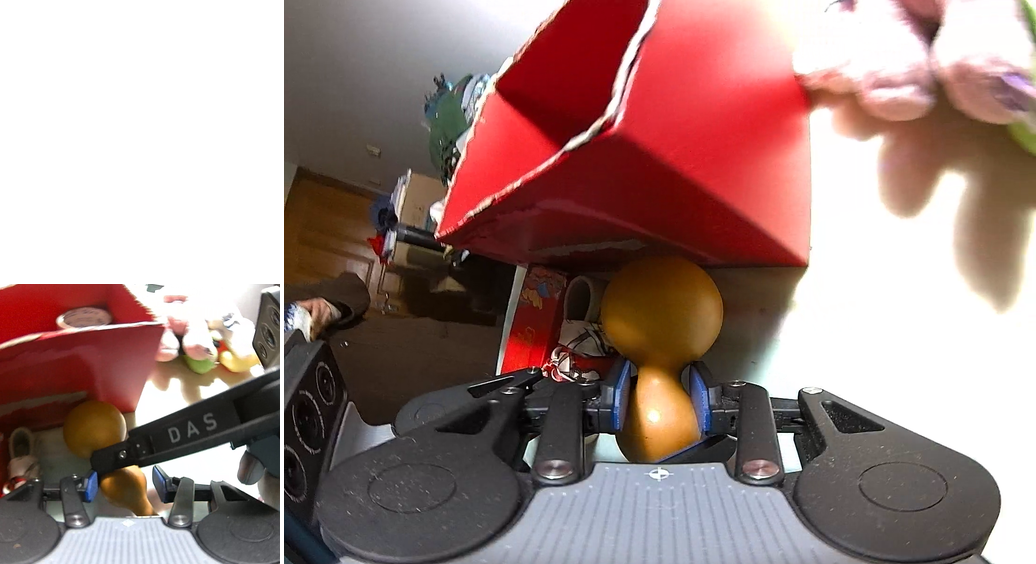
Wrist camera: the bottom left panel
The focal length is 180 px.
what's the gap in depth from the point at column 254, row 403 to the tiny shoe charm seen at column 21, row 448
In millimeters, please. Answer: The front-to-back separation from the point at column 254, row 403 back to the tiny shoe charm seen at column 21, row 448 is 85 mm.
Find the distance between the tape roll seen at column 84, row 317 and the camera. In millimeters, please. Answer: Looking through the camera, the tape roll seen at column 84, row 317 is about 251 mm away.
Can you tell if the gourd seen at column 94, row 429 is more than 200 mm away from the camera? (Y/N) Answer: N
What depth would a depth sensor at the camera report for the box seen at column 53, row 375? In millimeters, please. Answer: The box seen at column 53, row 375 sits 123 mm from the camera.
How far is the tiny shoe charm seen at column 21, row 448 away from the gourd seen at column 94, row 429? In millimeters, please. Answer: The segment joining the tiny shoe charm seen at column 21, row 448 and the gourd seen at column 94, row 429 has a length of 81 mm.
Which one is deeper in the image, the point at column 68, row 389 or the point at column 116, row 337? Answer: Between the point at column 68, row 389 and the point at column 116, row 337, the one that lies farther from the camera is the point at column 68, row 389.
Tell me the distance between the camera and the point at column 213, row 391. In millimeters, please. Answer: The camera sees the point at column 213, row 391 at a depth of 281 mm.
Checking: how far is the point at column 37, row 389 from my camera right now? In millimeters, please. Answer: The distance between the camera and the point at column 37, row 389 comes out to 128 mm.
